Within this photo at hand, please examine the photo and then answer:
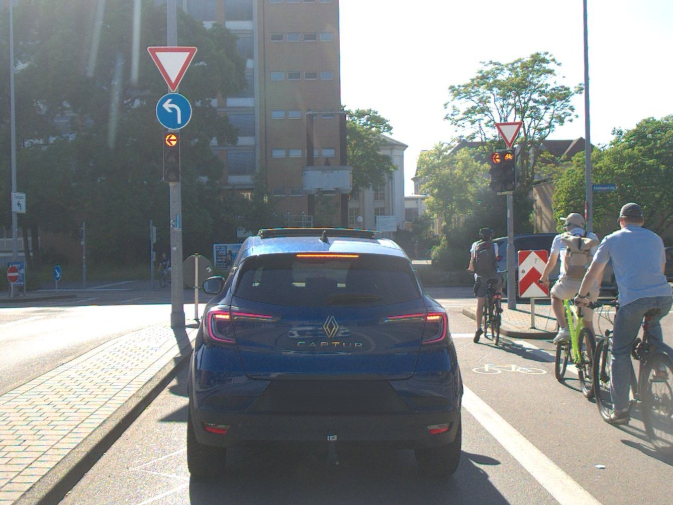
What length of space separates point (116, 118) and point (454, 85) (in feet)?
101

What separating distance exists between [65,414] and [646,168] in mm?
40975

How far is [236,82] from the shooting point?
57.5 meters

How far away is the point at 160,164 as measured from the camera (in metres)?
64.0

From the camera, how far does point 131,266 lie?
53462 millimetres

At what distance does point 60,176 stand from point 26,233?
9.48 metres

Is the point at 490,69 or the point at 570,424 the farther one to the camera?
the point at 490,69

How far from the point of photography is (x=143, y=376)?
337 inches

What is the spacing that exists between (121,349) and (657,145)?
39258mm

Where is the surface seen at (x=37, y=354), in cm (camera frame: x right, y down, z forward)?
(-424, 138, 1144)

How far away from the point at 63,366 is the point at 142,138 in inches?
1713

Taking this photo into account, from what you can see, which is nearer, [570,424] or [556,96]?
[570,424]

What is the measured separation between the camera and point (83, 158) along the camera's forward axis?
5092cm

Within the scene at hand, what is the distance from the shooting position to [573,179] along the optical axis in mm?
46306

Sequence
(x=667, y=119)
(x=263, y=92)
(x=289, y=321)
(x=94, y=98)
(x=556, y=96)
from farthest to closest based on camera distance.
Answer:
(x=263, y=92) > (x=556, y=96) > (x=94, y=98) > (x=667, y=119) > (x=289, y=321)

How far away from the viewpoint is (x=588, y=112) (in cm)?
2578

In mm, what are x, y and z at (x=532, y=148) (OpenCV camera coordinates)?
(17232, -8696, 71586)

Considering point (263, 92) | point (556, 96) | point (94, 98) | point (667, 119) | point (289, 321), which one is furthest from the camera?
point (263, 92)

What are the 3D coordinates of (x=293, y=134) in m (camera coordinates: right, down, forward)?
(-4.21, -11.04, 79.41)

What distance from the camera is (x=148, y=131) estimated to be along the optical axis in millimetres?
51562

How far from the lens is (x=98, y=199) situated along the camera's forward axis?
163 ft

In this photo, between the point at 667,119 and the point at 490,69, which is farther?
the point at 490,69

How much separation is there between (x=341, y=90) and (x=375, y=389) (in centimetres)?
7652
